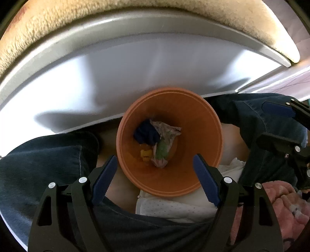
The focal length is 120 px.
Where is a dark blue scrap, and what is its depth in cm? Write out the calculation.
Position in the image: (145, 133)
Opposite edges: (136, 141), (155, 129)
Span in the image = sqrt((155 - 136)^2 + (141 - 129)^2) = 22 px
True span ≈ 7.9 cm
Depth = focal length * true span / span in the image = 120 * 7.9 / 22 = 43.1 cm
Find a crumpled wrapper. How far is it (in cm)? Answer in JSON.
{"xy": [165, 143], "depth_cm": 43.9}
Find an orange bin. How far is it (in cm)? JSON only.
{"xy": [201, 135], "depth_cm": 33.4}
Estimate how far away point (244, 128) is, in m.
0.29
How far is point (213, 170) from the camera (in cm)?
8.1
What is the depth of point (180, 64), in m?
0.19
